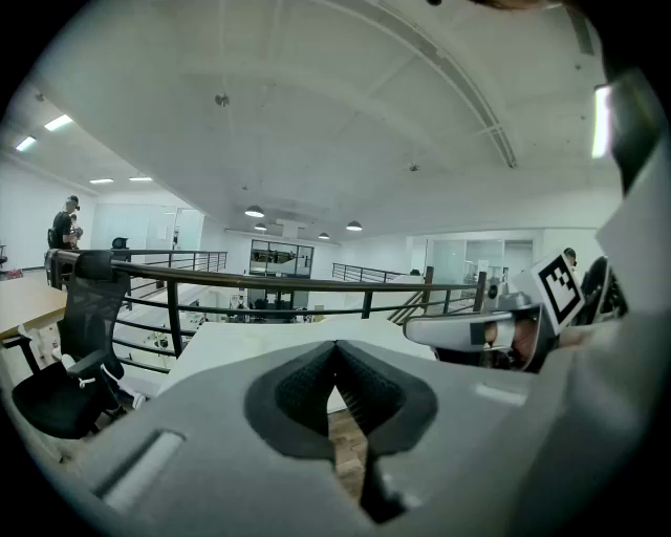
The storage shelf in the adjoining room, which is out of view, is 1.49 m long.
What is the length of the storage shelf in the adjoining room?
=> 1.49 m
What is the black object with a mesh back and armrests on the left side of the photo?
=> An office chair
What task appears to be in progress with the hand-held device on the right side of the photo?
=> Operating a hand-held gripper
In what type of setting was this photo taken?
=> An indoor office or workspace
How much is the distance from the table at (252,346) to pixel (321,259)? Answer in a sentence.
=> The 3D distance between the table at (252,346) and pixel (321,259) comes to 22.7 ft.
